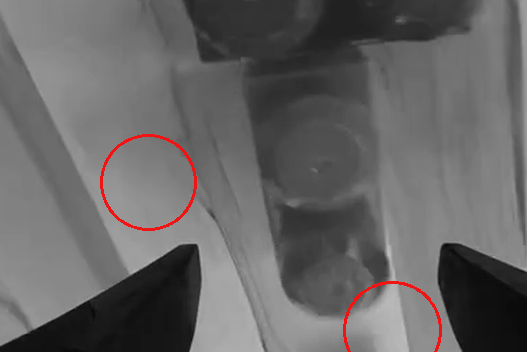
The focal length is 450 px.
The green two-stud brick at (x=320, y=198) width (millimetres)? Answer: 27
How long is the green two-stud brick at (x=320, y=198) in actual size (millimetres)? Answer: 62
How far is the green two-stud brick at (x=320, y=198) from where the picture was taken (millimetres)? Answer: 98
